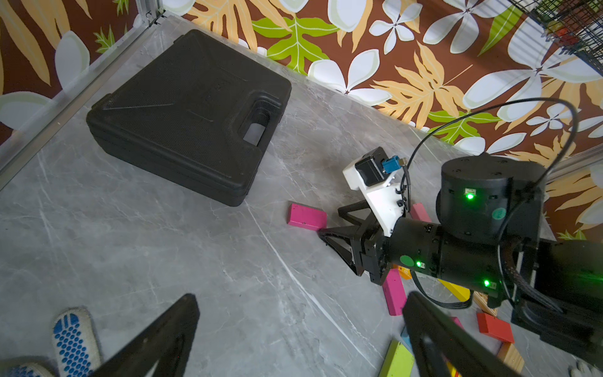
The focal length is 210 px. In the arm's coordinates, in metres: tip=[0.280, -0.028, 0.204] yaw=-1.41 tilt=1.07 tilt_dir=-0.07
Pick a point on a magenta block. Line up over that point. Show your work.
Magenta block: pixel (306, 217)
Where the gripper would land: (237, 319)
Gap right in the image ≈ 0.082 m
Gap up in the image ≈ 0.125 m
Image right, in the arm's axes = (cos(yaw), sin(yaw)) = (cos(-1.41), sin(-1.41)) = (0.160, -0.987)
Image up, in the arm's axes = (-sin(yaw), cos(yaw)) = (0.987, 0.160)
Move = gap right × image right + gap up × image up = 0.082 × (0.160, -0.987) + 0.125 × (0.987, 0.160) = (0.136, -0.061) m
Goal = tip + move = (0.280, -0.028) + (0.136, -0.061) = (0.416, -0.089) m
Distance to move = √(0.136² + (-0.061)²) = 0.149 m
Lined up to begin with (within 0.02 m)? 0.149 ≥ 0.02, so no
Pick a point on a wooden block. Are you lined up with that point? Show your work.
Wooden block: pixel (399, 362)
Where the gripper would land: (237, 319)
Gap right in the image ≈ 0.213 m
Gap up in the image ≈ -0.045 m
Image right, in the arm's axes = (cos(yaw), sin(yaw)) = (cos(-1.41), sin(-1.41)) = (0.160, -0.987)
Image up, in the arm's axes = (-sin(yaw), cos(yaw)) = (0.987, 0.160)
Move = gap right × image right + gap up × image up = 0.213 × (0.160, -0.987) + (-0.045) × (0.987, 0.160) = (-0.010, -0.217) m
Goal = tip + move = (0.280, -0.028) + (-0.010, -0.217) = (0.270, -0.245) m
Distance to move = √((-0.010)² + (-0.217)²) = 0.217 m
Lined up (within 0.02 m)? 0.217 ≥ 0.02, so no
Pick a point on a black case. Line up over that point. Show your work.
Black case: pixel (172, 123)
Where the gripper would land: (237, 319)
Gap right in the image ≈ -0.115 m
Gap up in the image ≈ 0.189 m
Image right, in the arm's axes = (cos(yaw), sin(yaw)) = (cos(-1.41), sin(-1.41)) = (0.160, -0.987)
Image up, in the arm's axes = (-sin(yaw), cos(yaw)) = (0.987, 0.160)
Move = gap right × image right + gap up × image up = -0.115 × (0.160, -0.987) + 0.189 × (0.987, 0.160) = (0.168, 0.144) m
Goal = tip + move = (0.280, -0.028) + (0.168, 0.144) = (0.448, 0.116) m
Distance to move = √(0.168² + 0.144²) = 0.221 m
Lined up to begin with (within 0.02 m)? 0.221 ≥ 0.02, so no
